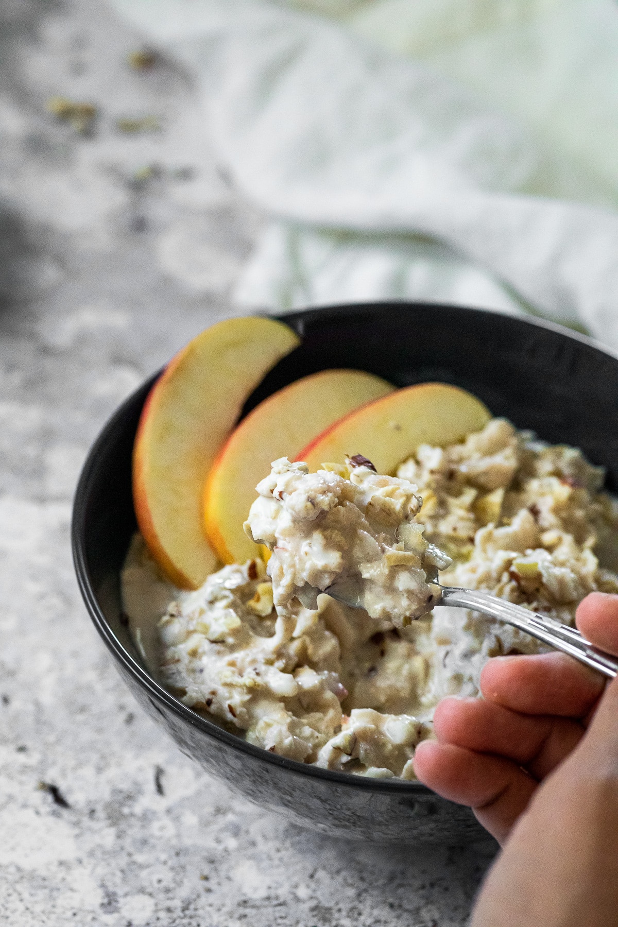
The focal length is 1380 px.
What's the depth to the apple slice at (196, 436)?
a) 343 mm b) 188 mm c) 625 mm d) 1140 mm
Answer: a) 343 mm
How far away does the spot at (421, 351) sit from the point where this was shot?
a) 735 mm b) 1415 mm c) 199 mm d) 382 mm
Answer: d) 382 mm
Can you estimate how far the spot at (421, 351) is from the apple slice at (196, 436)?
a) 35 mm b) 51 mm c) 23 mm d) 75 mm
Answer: d) 75 mm
